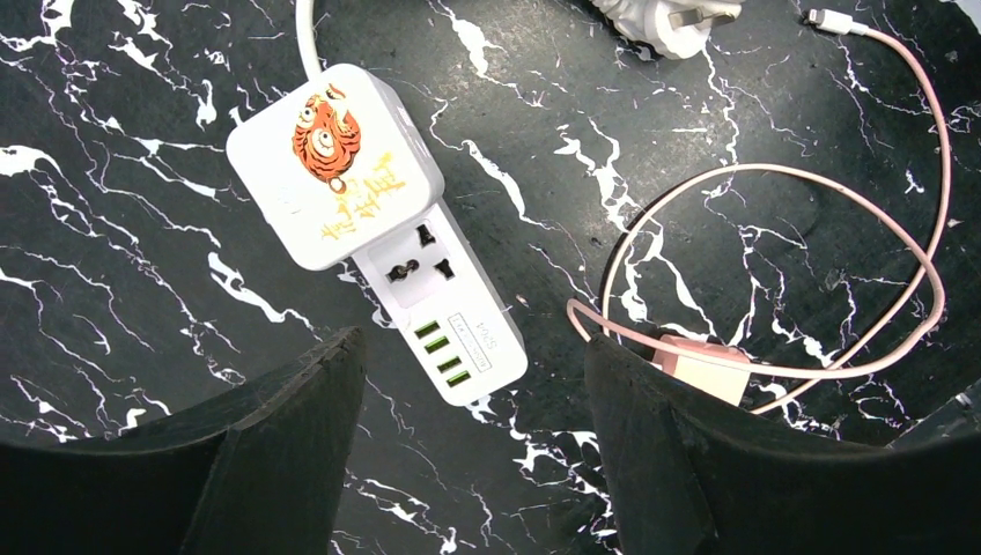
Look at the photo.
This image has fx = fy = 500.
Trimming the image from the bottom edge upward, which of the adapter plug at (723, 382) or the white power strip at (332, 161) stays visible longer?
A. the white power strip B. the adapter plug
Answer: A
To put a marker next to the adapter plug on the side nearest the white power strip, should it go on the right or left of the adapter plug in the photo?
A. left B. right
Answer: A
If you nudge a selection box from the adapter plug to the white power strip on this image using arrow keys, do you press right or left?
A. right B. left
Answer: B
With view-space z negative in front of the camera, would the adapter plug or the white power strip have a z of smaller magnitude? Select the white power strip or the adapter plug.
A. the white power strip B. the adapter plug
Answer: A
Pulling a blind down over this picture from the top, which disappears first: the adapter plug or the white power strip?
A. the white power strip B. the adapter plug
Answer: A
